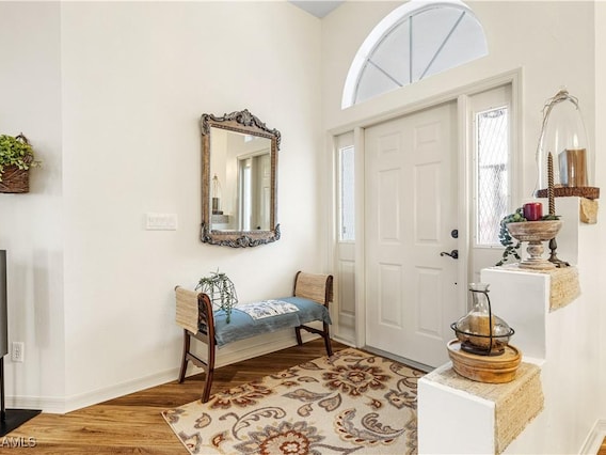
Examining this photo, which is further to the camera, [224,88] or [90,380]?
[224,88]

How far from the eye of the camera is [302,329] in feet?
10.6

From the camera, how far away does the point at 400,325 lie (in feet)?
9.37

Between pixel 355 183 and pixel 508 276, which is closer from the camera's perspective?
pixel 508 276

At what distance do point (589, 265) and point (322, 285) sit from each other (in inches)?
69.0

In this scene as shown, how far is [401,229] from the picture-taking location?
9.26ft

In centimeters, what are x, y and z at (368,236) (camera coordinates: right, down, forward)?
(60, 8, 311)

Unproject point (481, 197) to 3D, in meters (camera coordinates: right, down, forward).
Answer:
(1.23, -0.21, 2.33)

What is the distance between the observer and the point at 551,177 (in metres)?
1.44

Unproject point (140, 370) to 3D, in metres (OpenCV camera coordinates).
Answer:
(-1.13, 0.99, 2.36)

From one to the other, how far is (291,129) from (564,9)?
2.08 meters

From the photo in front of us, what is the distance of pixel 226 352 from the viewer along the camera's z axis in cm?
277

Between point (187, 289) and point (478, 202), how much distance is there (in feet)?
6.94

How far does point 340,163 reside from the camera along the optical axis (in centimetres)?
336

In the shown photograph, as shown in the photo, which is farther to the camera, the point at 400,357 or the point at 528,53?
the point at 400,357

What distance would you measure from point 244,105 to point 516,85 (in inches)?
78.3

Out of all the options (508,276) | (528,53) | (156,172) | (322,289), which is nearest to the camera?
(508,276)

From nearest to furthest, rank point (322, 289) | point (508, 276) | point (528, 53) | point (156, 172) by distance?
point (508, 276) → point (528, 53) → point (156, 172) → point (322, 289)

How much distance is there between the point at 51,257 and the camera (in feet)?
6.83

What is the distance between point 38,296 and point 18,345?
0.34 metres

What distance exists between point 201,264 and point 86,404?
112 cm

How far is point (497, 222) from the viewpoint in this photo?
89.5 inches

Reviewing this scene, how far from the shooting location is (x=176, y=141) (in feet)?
8.24
